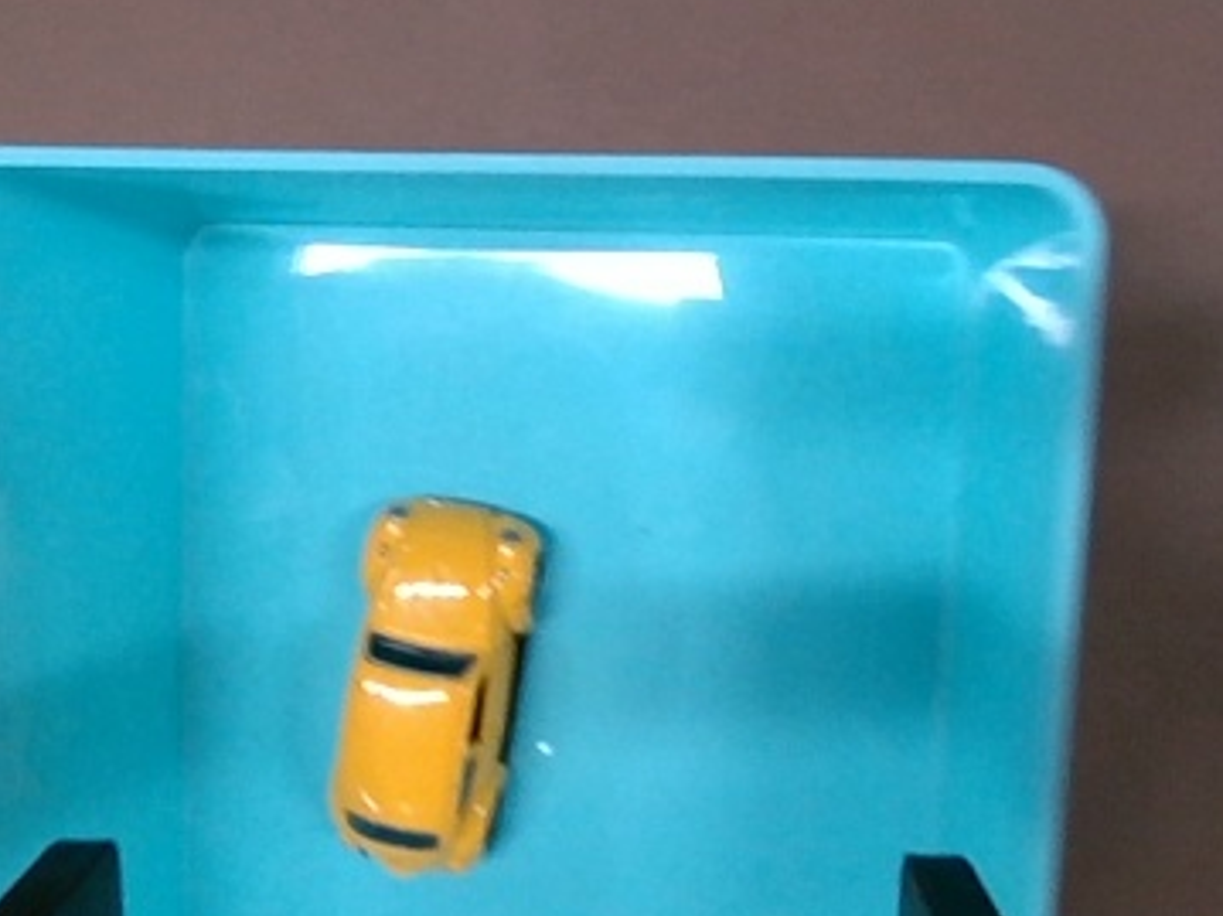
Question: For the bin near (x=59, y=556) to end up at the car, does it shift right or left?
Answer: Right.

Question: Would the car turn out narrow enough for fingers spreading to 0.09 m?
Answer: Yes.

